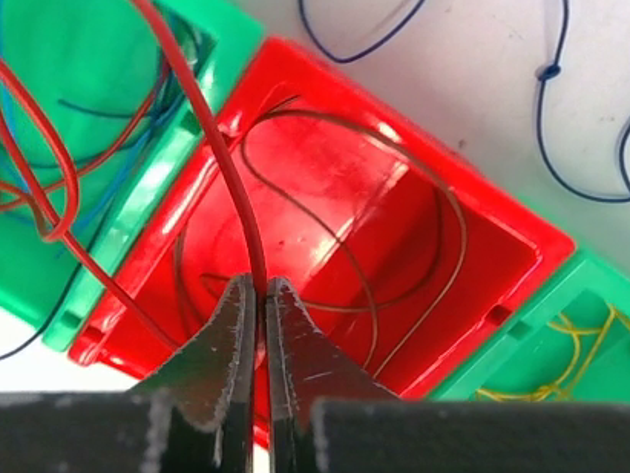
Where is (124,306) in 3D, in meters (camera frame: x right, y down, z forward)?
(-0.069, 0.025, 0.212)

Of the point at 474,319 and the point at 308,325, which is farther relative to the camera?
the point at 474,319

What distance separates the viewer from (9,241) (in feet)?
0.891

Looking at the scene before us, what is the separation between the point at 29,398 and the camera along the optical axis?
34mm

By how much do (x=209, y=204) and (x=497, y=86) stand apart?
134 millimetres

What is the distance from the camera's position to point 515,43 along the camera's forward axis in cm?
24.6

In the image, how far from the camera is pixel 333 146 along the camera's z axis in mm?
260

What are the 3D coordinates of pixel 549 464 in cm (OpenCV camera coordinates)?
(1.2, 1.2, 3.3)

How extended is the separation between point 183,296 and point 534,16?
0.193 metres

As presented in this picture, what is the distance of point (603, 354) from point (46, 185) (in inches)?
11.24

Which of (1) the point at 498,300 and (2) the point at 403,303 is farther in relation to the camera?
(2) the point at 403,303

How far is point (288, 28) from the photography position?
0.791 feet

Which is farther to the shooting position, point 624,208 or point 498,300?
point 624,208

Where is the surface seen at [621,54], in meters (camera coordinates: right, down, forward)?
(0.124, -0.074, 0.249)

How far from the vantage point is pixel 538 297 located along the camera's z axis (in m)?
0.210

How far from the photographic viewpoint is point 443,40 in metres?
0.245

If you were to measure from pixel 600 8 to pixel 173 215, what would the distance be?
7.26 inches

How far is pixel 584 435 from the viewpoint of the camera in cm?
3.4

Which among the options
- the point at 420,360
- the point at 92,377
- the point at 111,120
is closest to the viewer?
the point at 420,360

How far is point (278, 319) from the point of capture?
111 millimetres

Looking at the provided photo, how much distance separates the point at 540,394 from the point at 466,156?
140 mm

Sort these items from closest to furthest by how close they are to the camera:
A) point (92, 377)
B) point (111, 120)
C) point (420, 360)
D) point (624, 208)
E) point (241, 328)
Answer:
point (241, 328)
point (420, 360)
point (111, 120)
point (624, 208)
point (92, 377)
